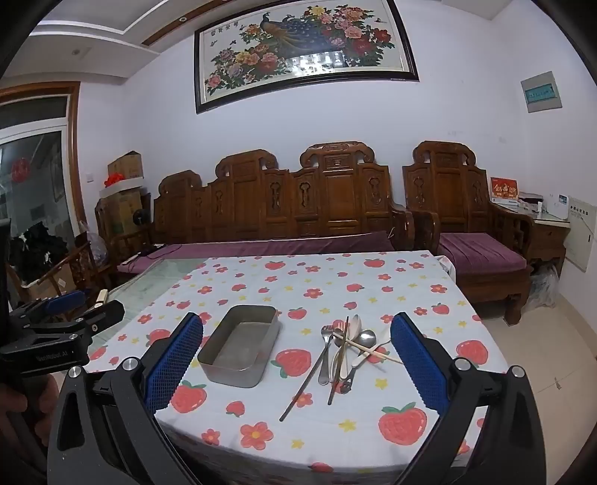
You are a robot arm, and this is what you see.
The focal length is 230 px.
- Tell me whether the surface at <156, 118> is closer to the camera than the empty rectangular metal tin seen at <240, 349>. Format: JSON
- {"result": false}
- Tell me whether the strawberry-print tablecloth seen at <335, 437> is closer to the camera than the surface at <432, 101>. Format: JSON
- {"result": true}
- Tell me whether the surface at <311, 404> is closer to the camera than the surface at <225, 253>. Format: JSON
- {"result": true}
